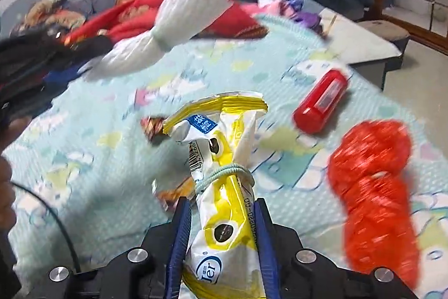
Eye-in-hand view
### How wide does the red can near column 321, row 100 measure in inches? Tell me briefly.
1.3 inches, roughly.

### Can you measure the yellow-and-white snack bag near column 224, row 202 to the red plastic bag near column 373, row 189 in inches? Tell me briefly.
Best guess: 4.5 inches.

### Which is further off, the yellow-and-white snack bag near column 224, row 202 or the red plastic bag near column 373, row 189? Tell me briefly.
Farther: the red plastic bag

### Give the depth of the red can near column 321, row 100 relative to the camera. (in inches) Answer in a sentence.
Its depth is about 10.0 inches.

